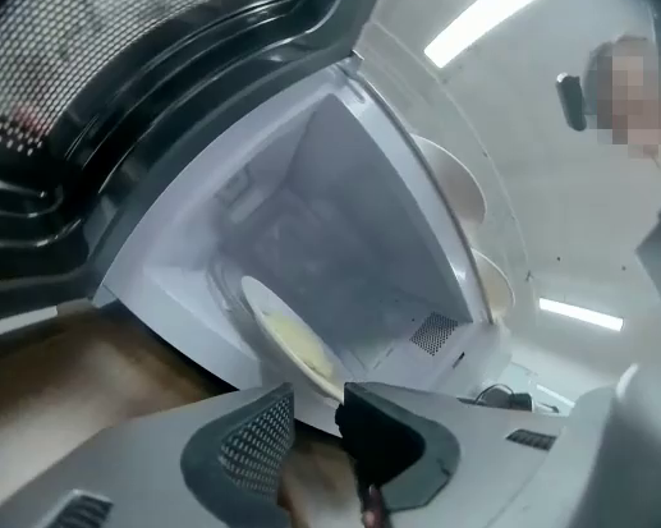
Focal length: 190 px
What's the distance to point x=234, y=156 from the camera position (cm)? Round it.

10 centimetres

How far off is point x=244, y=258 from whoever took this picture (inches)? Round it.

14 inches

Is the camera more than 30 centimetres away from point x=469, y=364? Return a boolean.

False

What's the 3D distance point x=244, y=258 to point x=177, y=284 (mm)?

237 millimetres

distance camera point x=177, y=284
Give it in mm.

114 millimetres

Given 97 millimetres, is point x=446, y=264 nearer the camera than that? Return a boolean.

False

